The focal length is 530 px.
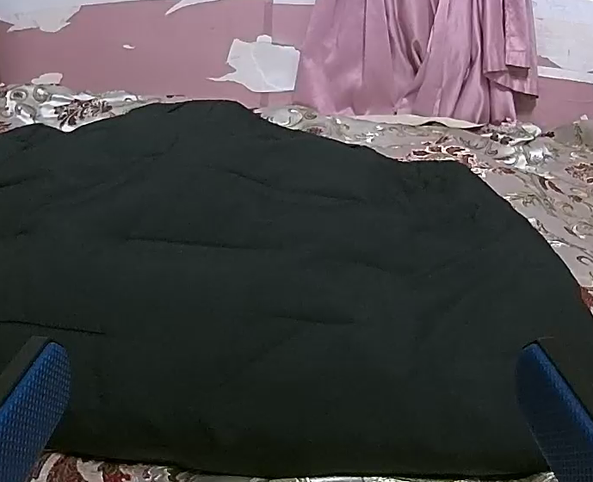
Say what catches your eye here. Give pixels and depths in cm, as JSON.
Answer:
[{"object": "low mound", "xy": [216, 291], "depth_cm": 26.4}]

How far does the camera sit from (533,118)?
1415 mm

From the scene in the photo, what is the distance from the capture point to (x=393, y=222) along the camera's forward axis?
32.6cm

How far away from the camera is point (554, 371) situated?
9.0cm

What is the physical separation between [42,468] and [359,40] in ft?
4.425

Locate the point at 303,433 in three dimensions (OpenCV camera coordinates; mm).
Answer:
(3, 87, 229)

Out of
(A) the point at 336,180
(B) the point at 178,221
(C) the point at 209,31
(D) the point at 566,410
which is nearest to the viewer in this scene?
(D) the point at 566,410

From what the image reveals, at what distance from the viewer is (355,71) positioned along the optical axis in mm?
1410

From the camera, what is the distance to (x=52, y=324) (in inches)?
9.84

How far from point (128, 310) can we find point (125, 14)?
58.86 inches

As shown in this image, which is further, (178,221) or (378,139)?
(378,139)

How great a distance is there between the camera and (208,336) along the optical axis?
24.7cm

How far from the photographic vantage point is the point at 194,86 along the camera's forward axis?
1.533m

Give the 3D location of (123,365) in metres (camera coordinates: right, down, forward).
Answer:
(-0.082, 0.061, 0.240)

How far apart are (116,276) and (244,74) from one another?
133.7 centimetres

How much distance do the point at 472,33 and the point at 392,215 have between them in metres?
1.193

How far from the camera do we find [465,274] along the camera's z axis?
0.952 feet

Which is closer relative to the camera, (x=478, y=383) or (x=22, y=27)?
(x=478, y=383)
